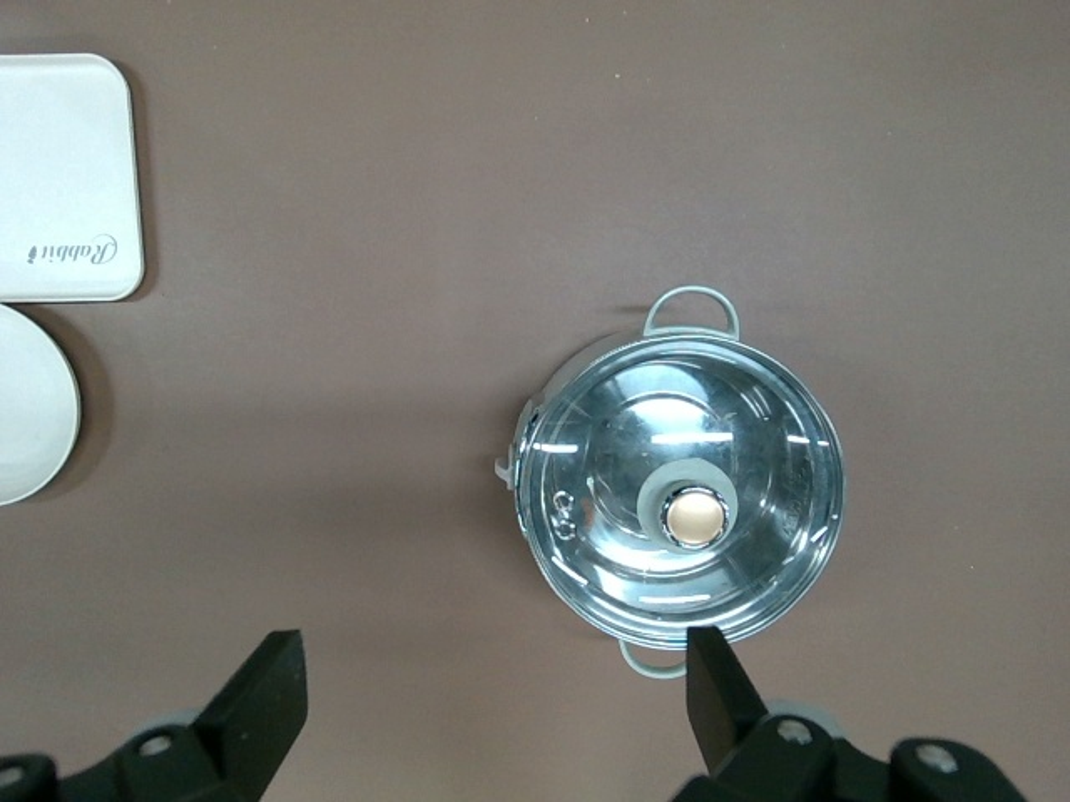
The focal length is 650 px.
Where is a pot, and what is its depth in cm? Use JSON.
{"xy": [677, 502], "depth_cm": 43.5}
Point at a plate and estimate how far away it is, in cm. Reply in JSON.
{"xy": [30, 426], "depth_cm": 61.7}
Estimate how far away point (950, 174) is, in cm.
57.1
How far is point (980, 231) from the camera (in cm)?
57.6
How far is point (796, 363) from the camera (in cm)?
59.5
